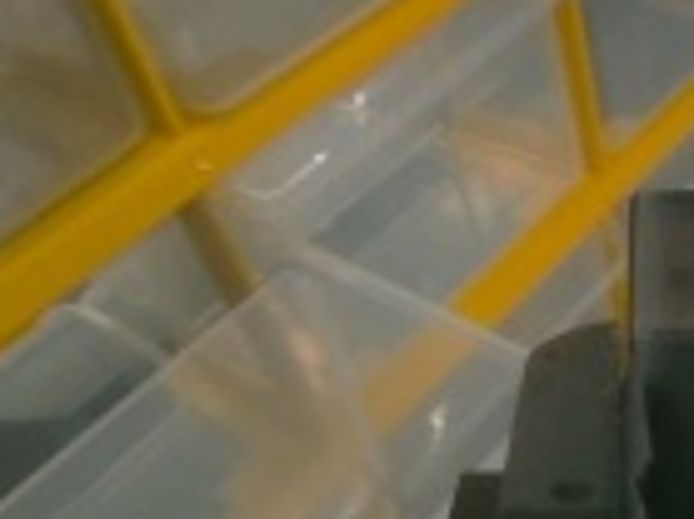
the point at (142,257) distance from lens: 268 millimetres.
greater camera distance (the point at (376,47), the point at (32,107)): The point at (376,47).
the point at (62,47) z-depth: 211 millimetres.
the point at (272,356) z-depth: 218 millimetres.
